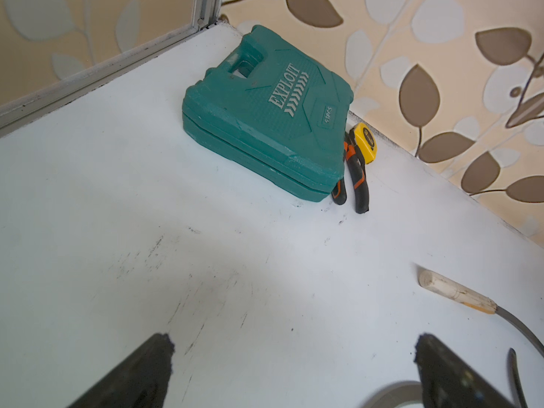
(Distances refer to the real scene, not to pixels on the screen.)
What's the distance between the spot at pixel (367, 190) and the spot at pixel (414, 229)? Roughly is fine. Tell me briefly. About 105 millimeters apart.
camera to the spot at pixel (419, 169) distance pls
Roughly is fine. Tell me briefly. The depth is 484 millimeters.
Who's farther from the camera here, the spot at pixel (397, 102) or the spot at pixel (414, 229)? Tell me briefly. Farther: the spot at pixel (397, 102)
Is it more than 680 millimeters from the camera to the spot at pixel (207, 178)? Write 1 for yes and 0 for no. 0
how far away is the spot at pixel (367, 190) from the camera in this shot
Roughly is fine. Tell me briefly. Roughly 357 millimeters from the viewpoint.
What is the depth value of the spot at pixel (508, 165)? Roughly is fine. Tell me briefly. Somewhere near 478 millimeters.
